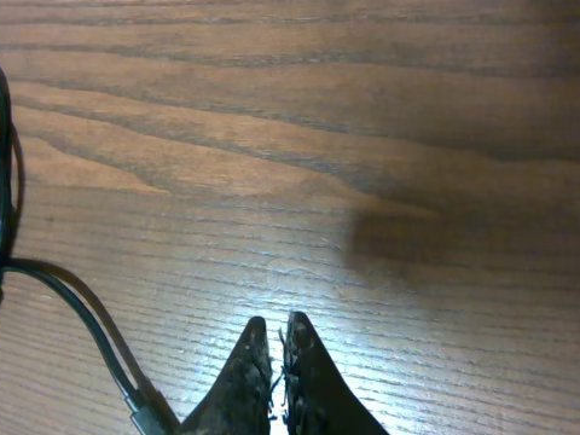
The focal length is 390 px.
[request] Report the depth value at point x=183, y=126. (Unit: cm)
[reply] 15.5
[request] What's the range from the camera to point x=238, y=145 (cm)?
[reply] 14.9
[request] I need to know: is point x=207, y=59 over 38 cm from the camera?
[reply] No
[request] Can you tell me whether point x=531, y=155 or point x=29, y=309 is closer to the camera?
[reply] point x=531, y=155
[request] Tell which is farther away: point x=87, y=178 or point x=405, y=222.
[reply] point x=87, y=178
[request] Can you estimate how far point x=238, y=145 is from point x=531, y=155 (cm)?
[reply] 9.8
